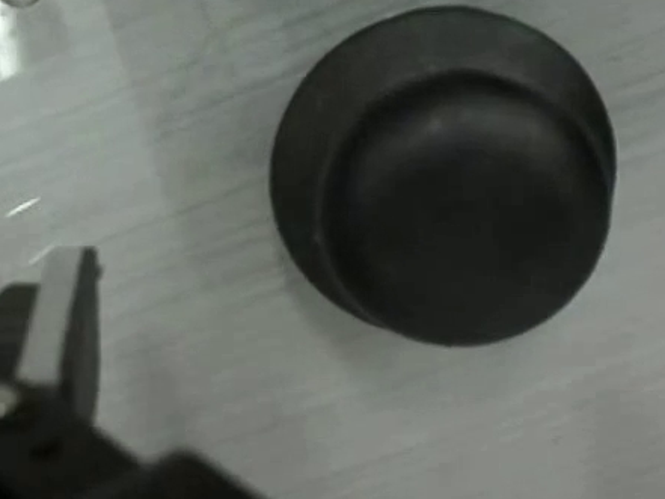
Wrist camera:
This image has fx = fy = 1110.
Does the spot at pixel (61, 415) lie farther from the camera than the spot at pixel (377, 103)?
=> no
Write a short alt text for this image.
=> Round black object beside a robot gripper
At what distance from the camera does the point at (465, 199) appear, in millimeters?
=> 188 mm
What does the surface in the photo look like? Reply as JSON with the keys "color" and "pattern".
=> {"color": "light grey", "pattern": "faint streaks like wood grain"}
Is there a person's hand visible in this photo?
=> No, there is no hand in view.
